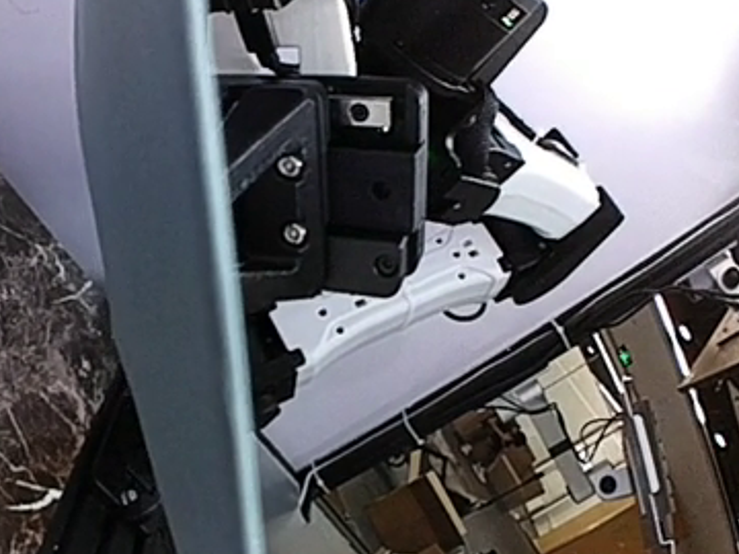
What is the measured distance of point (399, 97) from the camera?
0.213 metres

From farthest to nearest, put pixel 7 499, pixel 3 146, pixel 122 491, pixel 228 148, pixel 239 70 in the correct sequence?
pixel 3 146 > pixel 122 491 > pixel 7 499 > pixel 239 70 > pixel 228 148

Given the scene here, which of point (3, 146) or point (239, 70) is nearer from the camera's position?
point (239, 70)

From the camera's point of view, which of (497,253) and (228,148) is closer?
(228,148)

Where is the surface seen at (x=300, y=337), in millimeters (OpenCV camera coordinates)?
(-50, 44, 510)

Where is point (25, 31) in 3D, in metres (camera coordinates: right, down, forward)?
(-0.330, -0.254, 0.616)

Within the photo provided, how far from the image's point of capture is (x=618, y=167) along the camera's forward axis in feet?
2.410

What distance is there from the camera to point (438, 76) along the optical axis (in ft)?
0.912

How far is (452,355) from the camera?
78.8 centimetres

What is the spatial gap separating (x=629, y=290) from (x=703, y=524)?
19.899 ft

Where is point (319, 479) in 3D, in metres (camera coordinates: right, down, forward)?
(-0.057, 0.240, 0.815)

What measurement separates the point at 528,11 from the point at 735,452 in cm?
671.3

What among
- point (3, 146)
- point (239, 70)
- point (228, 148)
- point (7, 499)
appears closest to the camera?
point (228, 148)

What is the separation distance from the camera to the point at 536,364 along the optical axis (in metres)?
0.781

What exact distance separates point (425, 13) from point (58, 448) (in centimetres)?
36.6

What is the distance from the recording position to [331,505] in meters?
0.869

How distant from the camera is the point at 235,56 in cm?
21.6

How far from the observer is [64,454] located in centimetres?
44.1

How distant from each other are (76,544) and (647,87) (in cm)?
68.9

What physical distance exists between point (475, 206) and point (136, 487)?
0.314m

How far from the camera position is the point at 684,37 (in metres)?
0.694

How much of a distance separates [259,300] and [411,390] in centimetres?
61.9

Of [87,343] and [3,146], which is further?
[3,146]
